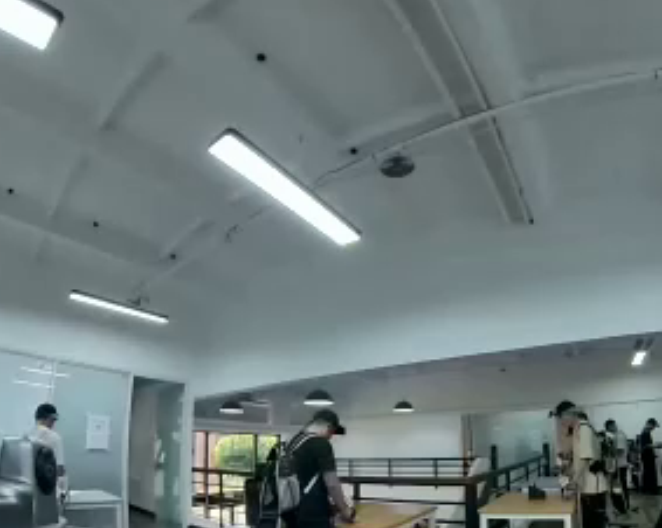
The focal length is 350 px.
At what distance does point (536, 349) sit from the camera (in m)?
2.568

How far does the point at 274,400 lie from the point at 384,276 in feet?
10.100

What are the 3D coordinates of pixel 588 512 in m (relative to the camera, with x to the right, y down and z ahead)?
(2.110, 2.026, 1.903)

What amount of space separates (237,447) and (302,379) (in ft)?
6.144

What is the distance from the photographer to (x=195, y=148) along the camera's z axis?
10.033 ft

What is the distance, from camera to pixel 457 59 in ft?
6.577

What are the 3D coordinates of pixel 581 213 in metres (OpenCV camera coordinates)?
(2.197, -0.607, 2.789)

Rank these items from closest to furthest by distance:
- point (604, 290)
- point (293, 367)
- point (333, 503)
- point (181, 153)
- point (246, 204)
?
point (333, 503) < point (604, 290) < point (181, 153) < point (246, 204) < point (293, 367)

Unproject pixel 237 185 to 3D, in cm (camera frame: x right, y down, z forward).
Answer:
(-84.0, -71.0, 341.9)

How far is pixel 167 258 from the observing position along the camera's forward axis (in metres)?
4.540

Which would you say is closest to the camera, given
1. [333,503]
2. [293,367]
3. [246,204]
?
[333,503]

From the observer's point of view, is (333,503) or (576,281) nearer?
(333,503)

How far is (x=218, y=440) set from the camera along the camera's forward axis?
507.0 cm

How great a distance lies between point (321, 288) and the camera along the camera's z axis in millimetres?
4369

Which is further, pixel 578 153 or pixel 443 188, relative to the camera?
pixel 443 188

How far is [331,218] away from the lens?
253.5cm

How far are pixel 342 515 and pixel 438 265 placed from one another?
2.497m

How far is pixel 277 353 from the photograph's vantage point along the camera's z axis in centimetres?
446.5

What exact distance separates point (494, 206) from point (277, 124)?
200.8cm

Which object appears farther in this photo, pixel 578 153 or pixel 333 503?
pixel 578 153

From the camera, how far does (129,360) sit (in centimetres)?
483.0

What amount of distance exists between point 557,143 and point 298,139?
194.2 centimetres

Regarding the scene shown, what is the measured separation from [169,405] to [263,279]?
8.241 ft
